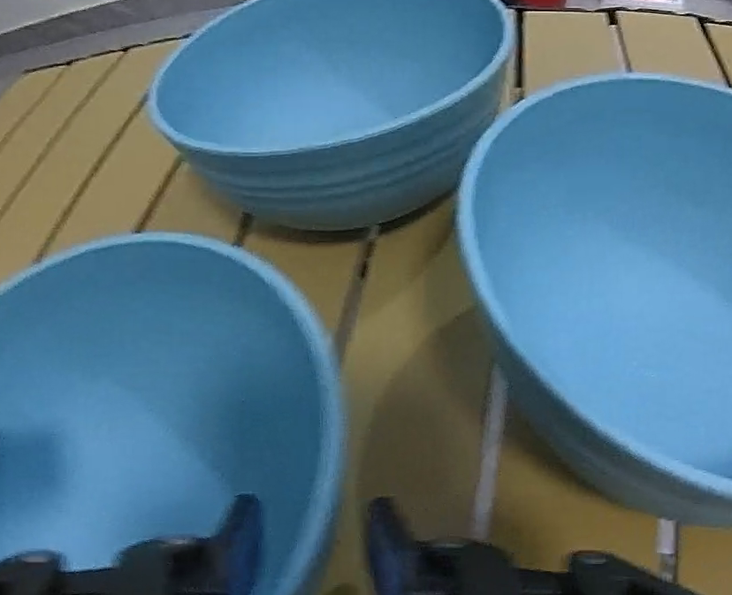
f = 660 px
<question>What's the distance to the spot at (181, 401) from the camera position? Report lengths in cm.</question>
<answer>Roughly 21.0 cm from the viewpoint.</answer>
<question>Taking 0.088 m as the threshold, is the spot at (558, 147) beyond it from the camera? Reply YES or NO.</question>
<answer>YES.</answer>
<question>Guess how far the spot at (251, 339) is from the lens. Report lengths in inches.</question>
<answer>Roughly 7.5 in from the viewpoint.</answer>
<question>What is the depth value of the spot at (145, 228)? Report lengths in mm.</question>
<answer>Around 327 mm.</answer>
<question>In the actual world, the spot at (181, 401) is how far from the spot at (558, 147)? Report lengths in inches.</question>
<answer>It's about 5.9 in.</answer>
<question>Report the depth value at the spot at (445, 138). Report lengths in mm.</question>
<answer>About 225 mm.</answer>
